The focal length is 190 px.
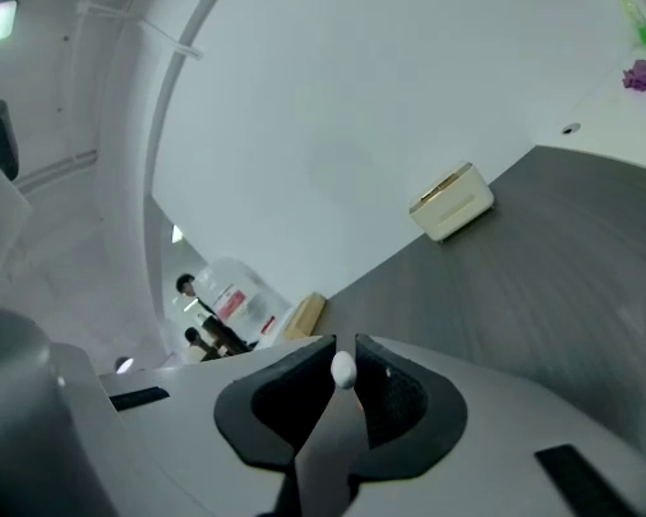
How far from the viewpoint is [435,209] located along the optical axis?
404 millimetres

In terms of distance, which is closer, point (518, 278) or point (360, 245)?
point (518, 278)

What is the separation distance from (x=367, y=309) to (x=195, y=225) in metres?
1.00

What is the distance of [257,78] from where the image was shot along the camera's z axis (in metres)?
0.48

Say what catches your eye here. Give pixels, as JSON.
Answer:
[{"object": "toothbrush", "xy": [342, 369]}]

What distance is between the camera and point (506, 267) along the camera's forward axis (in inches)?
9.45

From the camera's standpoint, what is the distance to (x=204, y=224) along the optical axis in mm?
943

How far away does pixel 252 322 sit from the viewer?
84.4cm

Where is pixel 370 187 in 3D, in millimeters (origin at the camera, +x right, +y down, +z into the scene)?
(149, -225, 567)

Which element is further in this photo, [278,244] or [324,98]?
[278,244]

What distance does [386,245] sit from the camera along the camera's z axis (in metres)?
0.65

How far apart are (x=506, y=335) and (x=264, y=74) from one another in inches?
34.68

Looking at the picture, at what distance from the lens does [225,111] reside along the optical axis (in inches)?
23.12

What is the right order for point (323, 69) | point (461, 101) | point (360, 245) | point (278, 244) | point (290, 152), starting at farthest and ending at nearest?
1. point (278, 244)
2. point (360, 245)
3. point (290, 152)
4. point (323, 69)
5. point (461, 101)

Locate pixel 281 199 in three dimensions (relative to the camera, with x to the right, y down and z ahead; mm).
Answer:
(-160, -221, 708)

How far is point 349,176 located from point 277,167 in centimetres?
26.6

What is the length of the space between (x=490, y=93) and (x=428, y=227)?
1.386 feet

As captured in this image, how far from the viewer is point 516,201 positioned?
0.944 ft
